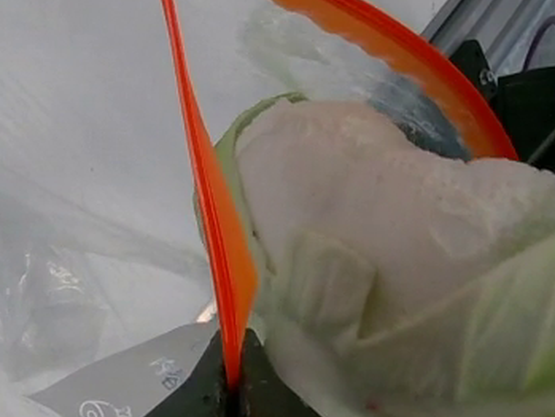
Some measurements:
the surface at 10,142 camera range ... 31.7 centimetres.
the surface at 78,349–the surface at 10,142 distance ... 11.9 centimetres.
the surface at 512,88 depth (from camera) ... 47.6 centimetres.
range to the surface at 164,244 ... 37.9 centimetres.
closest between the surface at 226,110 and the surface at 78,349 ... The surface at 78,349.
depth of the surface at 253,339 ... 13.6 centimetres.
the surface at 27,397 depth value ... 32.1 centimetres.
